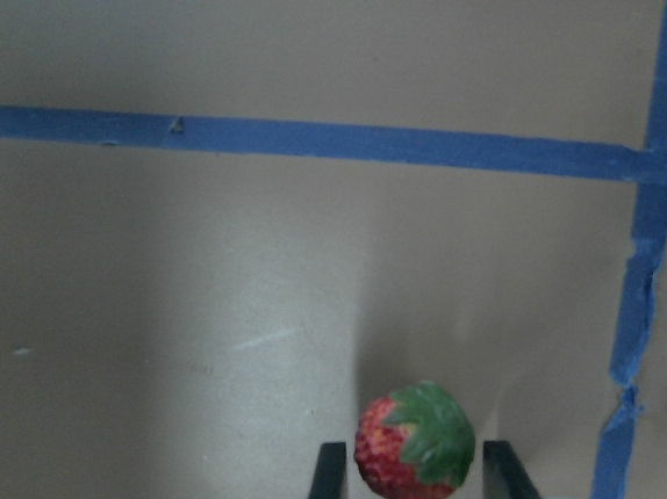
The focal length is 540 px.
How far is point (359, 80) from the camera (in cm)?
15.2
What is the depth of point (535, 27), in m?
0.146
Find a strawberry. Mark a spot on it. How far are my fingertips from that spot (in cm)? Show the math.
Where the fingertips would meet: pixel (414, 474), depth: about 16.0 cm
Strawberry: pixel (414, 452), depth: about 13.8 cm
Ahead = object depth - fingertip depth = 13.8 - 16.0 = -2.2 cm
Right of the fingertips: about -0.2 cm
Down from the fingertips: about -1.4 cm
Total distance = sqrt(ahead^2 + right^2 + down^2) = sqrt((-2.2)^2 + (-0.2)^2 + (-1.4)^2) = 2.6 cm
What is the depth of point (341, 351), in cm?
16.3
